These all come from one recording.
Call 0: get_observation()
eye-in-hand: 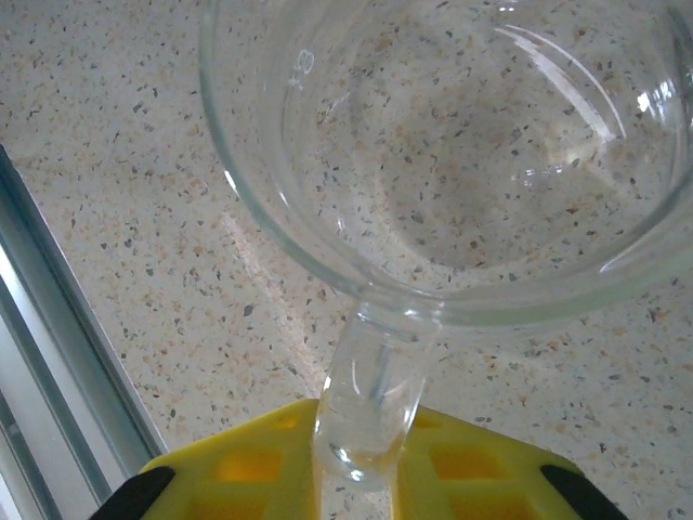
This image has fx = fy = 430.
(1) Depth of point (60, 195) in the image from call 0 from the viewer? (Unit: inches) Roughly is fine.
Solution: 7
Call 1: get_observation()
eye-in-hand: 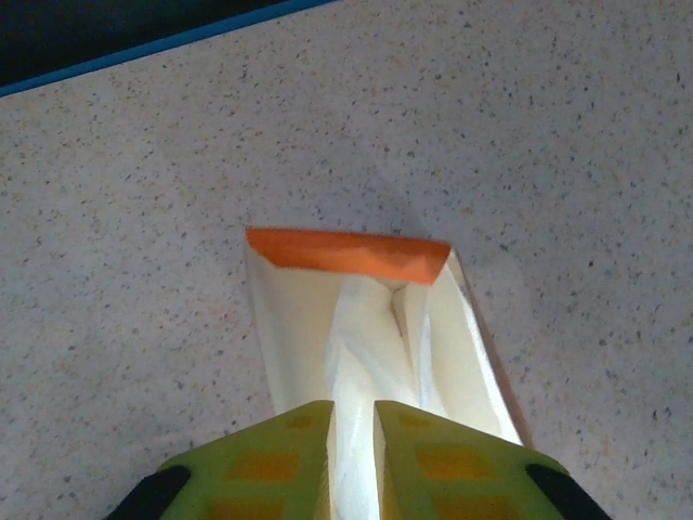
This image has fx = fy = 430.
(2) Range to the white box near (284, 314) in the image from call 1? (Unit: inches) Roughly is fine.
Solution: 9
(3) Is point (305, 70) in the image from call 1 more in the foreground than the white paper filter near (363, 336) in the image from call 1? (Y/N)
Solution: N
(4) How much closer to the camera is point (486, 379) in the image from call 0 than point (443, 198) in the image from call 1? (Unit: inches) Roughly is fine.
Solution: 4
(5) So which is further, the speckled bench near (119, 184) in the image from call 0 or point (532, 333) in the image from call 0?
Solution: speckled bench near (119, 184) in the image from call 0
